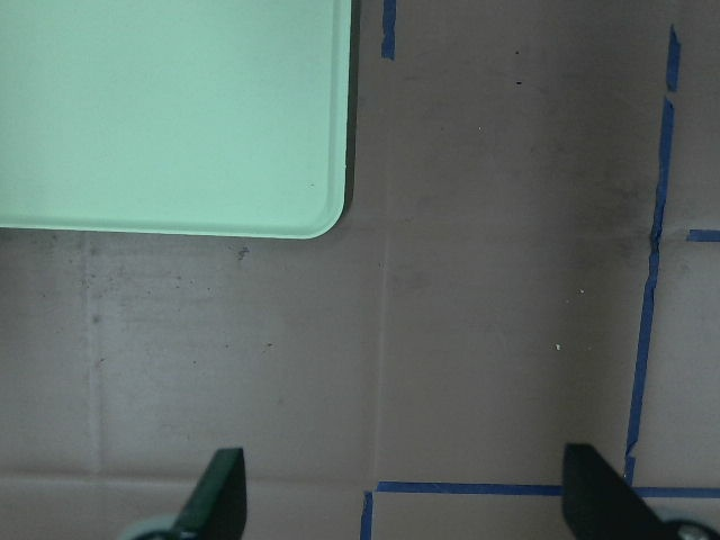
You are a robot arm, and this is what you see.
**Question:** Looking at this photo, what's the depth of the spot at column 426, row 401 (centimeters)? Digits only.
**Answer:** 46.2

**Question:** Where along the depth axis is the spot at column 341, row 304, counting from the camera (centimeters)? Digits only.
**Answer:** 44.8

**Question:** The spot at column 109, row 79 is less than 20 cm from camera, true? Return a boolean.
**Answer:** False

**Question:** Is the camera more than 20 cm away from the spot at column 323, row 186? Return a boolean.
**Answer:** True

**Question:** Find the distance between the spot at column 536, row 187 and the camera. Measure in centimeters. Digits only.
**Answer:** 43.8

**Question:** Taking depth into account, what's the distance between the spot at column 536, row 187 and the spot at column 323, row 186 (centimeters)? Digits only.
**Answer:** 17.8

